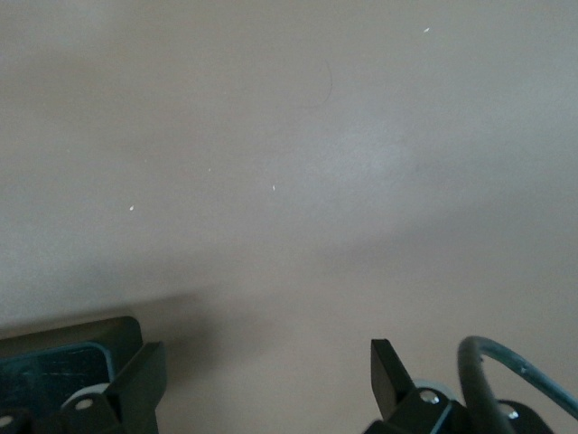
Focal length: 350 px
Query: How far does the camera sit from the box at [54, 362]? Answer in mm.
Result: About 315 mm.
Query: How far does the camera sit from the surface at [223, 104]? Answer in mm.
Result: About 341 mm.
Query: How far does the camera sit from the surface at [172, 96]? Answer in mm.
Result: About 334 mm.
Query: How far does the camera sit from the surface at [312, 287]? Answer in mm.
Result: About 354 mm.
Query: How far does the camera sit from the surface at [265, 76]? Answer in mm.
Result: About 347 mm.
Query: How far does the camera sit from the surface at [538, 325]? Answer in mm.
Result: About 391 mm.
